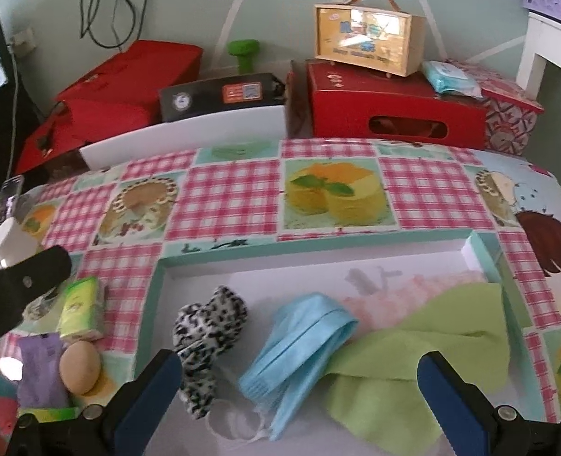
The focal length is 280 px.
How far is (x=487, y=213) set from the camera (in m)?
0.271

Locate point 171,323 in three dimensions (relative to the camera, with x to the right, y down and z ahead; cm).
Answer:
(-9.4, 7.9, 21.9)

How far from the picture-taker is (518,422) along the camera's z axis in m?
0.043

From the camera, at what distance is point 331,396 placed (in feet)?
0.486

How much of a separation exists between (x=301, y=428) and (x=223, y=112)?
0.421 m

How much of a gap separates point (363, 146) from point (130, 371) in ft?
1.227

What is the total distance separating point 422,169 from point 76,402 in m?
0.465

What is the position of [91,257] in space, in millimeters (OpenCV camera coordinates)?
(-233, 27, 292)

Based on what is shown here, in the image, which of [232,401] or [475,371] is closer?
[475,371]

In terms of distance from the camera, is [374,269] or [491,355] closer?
[491,355]

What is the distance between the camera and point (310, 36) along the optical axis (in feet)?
1.845

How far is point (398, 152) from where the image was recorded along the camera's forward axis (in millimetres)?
352

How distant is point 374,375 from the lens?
0.468 ft

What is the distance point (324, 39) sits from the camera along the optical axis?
49.2 cm

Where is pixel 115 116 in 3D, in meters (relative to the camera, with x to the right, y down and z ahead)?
(-0.293, -0.208, 0.416)

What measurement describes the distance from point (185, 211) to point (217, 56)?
50.9cm

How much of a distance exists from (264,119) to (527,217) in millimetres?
397

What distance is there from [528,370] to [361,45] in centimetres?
56.5

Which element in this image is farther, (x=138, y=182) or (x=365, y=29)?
(x=365, y=29)

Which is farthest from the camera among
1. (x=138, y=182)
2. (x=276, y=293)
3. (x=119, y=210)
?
(x=138, y=182)

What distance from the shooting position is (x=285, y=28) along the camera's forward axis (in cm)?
55.2

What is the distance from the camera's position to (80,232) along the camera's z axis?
0.325m

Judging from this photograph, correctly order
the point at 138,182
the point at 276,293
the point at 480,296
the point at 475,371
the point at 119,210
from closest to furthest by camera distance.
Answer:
1. the point at 475,371
2. the point at 480,296
3. the point at 276,293
4. the point at 119,210
5. the point at 138,182
